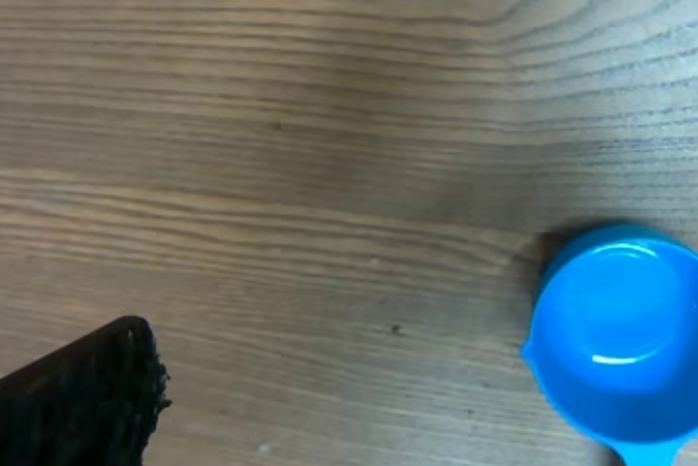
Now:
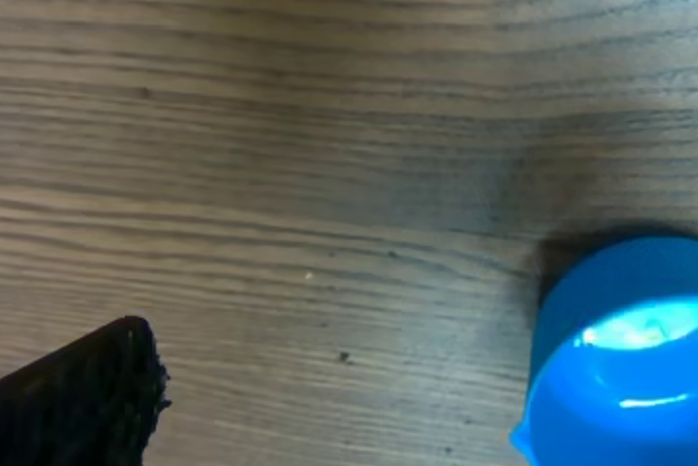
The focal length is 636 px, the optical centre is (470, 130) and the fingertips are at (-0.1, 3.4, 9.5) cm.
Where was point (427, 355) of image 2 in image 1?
[458, 328]
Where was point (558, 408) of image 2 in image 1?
[553, 353]
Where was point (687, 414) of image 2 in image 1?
[649, 368]
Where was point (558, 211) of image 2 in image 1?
[553, 211]
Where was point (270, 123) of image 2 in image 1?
[358, 147]
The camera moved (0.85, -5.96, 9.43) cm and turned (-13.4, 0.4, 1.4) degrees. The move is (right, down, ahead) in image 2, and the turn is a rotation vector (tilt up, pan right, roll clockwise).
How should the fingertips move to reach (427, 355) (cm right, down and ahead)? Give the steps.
Match in image 1: (458, 328)
Lens distortion: small
With the camera's turn undone = (458, 328) rotated by (13.4, -0.4, -1.4) degrees = (457, 174)
Shift in y = 174 - 355 = -181 px
Pixels from centre = 174 - 130 = 44 px
Depth = (focal length · move down - pixels from centre · move ahead) / shift = (636 · (-5.96) - 44 · 9.43) / (-181) = (-3790.56 - 414.92) / (-181) = -4205.48 / (-181) = 23.2 cm
Right of the camera = (x - centre x) · depth / focal length = (427 - 470) · 23.2 / 636 = -1.6 cm
Down from the camera = (y - centre y) · depth / focal length = (355 - 130) · 23.2 / 636 = 8.2 cm
Offset = (right, down, depth) - fingertips = (-1.6, 8.2, 23.2) - (-0.1, 3.4, 9.5) = (-1.5, 4.8, 13.7) cm
If I closed now, would that point be between the fingertips? no
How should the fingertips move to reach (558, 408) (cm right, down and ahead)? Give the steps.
Match in image 1: (553, 353)
Lens distortion: small
With the camera's turn undone = (553, 353) rotated by (13.4, -0.4, -1.4) degrees = (548, 194)
Shift in y = 194 - 408 = -214 px
Pixels from centre = 194 - 130 = 64 px
Depth = (focal length · move down - pixels from centre · move ahead) / shift = (636 · (-5.96) - 64 · 9.43) / (-214) = (-3790.56 - 603.52) / (-214) = -4394.08 / (-214) = 20.5 cm
Right of the camera = (x - centre x) · depth / focal length = (558 - 470) · 20.5 / 636 = 2.8 cm
Down from the camera = (y - centre y) · depth / focal length = (408 - 130) · 20.5 / 636 = 9.0 cm
Offset = (right, down, depth) - fingertips = (2.8, 9.0, 20.5) - (-0.1, 3.4, 9.5) = (2.9, 5.6, 11.0) cm
If I closed now, would that point be between the fingertips? no
